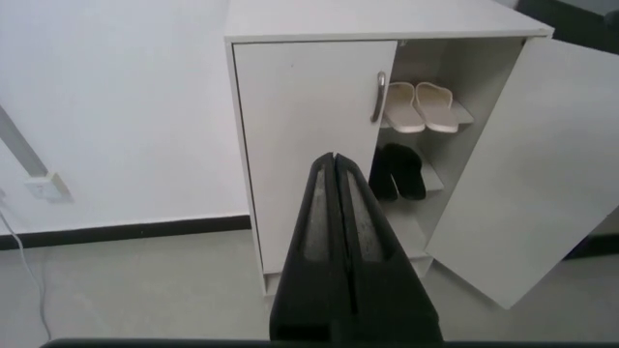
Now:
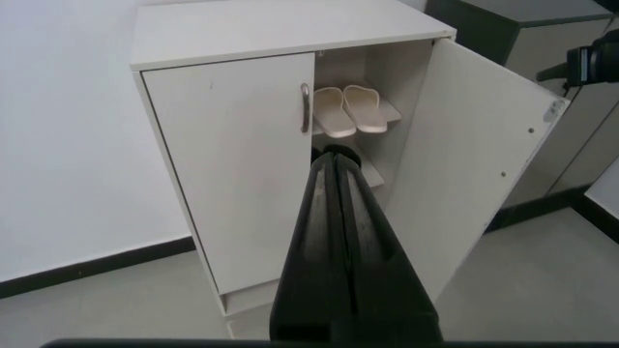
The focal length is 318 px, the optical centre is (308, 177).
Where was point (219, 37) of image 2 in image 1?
[305, 19]
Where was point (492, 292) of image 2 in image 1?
[549, 324]
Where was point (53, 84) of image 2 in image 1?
[148, 57]
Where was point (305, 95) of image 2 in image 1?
[380, 84]
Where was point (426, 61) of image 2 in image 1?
[511, 62]
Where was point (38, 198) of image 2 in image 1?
[119, 159]
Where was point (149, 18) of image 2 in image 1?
[241, 0]
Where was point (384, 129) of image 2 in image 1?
[454, 129]
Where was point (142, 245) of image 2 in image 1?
[199, 216]
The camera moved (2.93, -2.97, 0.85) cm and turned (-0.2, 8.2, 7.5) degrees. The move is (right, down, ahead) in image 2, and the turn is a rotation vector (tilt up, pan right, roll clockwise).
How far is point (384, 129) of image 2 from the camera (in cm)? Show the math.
Same point in image 1: (454, 129)
Lens distortion: small
Without the rotation = (454, 129) rotated by (0.2, -8.2, -7.5) degrees = (395, 116)
Shift in y = 116 - 129 = -13 px
Pixels from centre = 116 - 177 = -61 px
Depth = (focal length * move down - pixels from centre * move ahead) / shift = (318 * (-2.97) - (-61) * 0.85) / (-13) = (-944.46 - (-51.85)) / (-13) = -892.61 / (-13) = 68.7 cm
